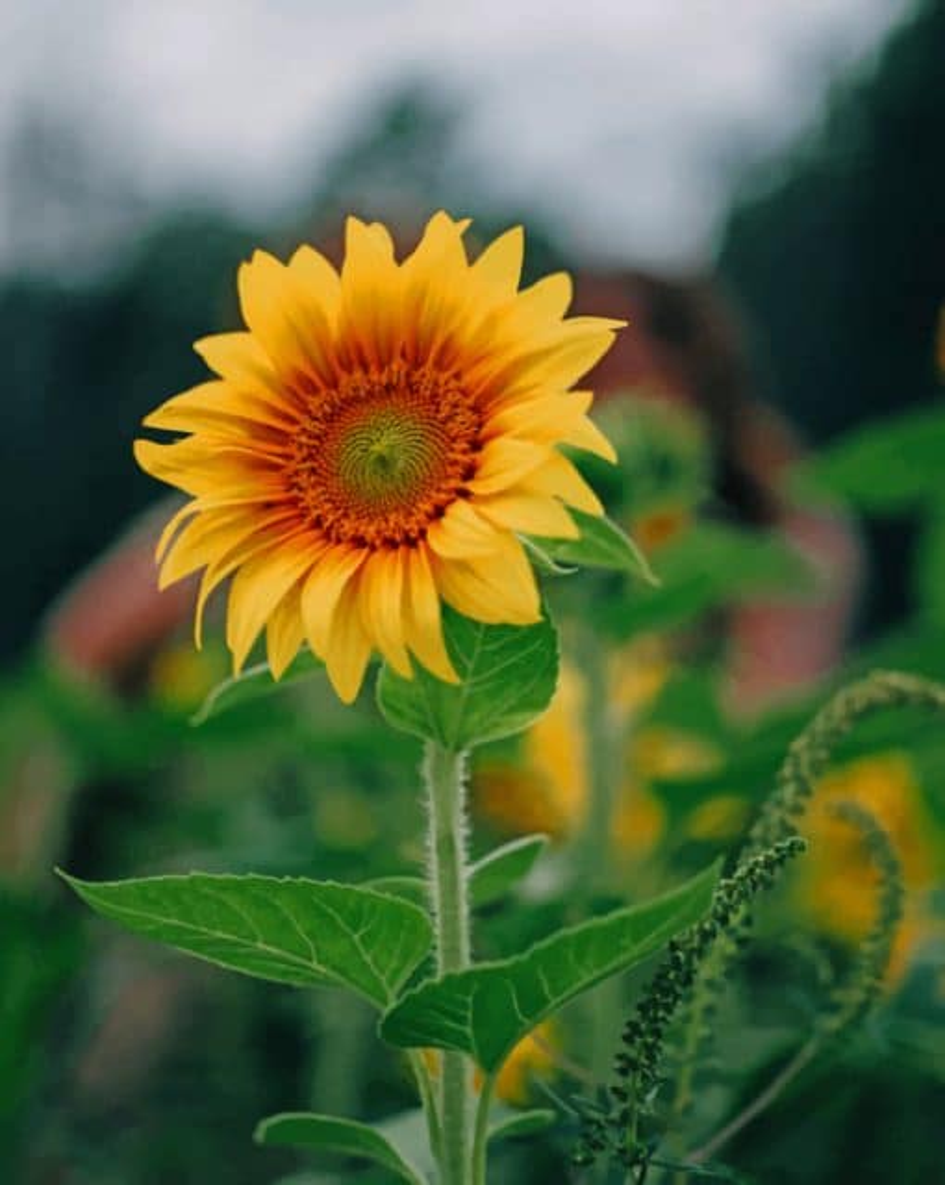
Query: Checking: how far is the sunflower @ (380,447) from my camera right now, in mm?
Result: 755 mm.
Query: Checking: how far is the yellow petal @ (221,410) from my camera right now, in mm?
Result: 734 mm.
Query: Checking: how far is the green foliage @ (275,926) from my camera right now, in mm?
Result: 686 mm.
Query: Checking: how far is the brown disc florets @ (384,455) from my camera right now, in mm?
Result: 750 mm.
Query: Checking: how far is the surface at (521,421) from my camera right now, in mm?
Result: 701 mm.
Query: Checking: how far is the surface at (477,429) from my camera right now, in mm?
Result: 733 mm.
